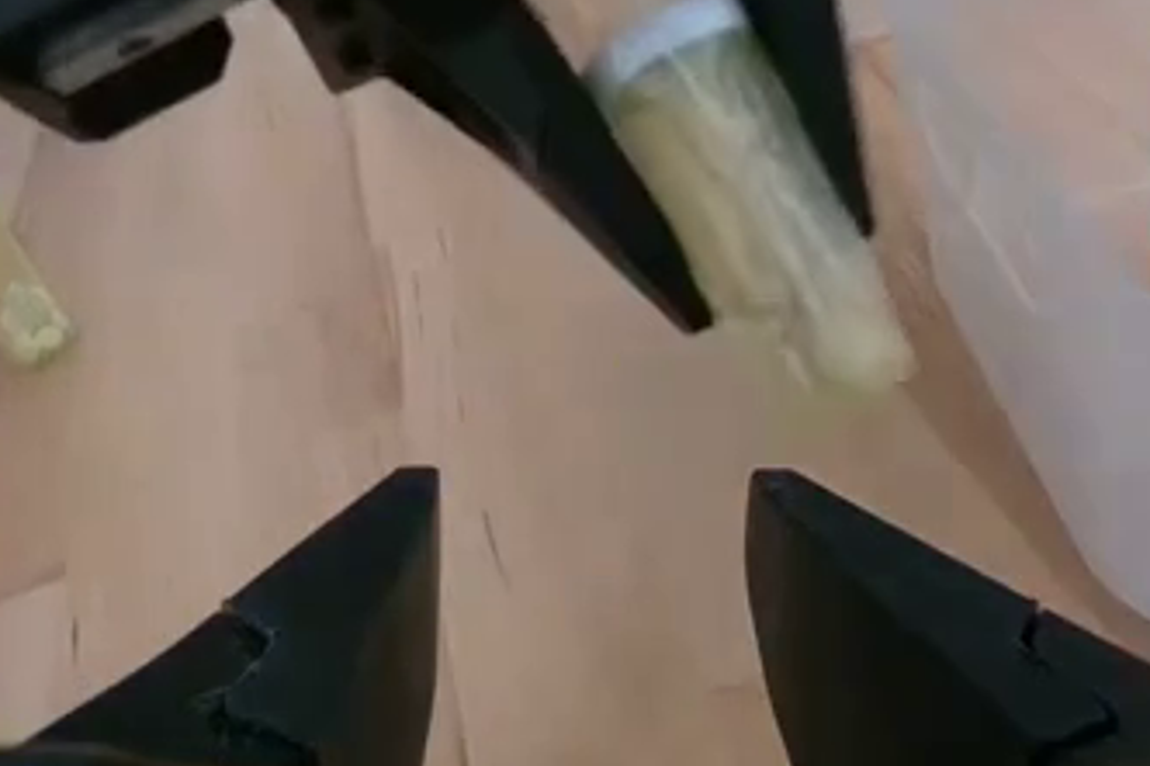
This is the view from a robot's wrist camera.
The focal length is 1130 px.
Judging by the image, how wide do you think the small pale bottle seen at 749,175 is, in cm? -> 2.4
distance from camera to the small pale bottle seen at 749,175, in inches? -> 6.4
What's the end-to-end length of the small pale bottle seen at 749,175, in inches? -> 2.4
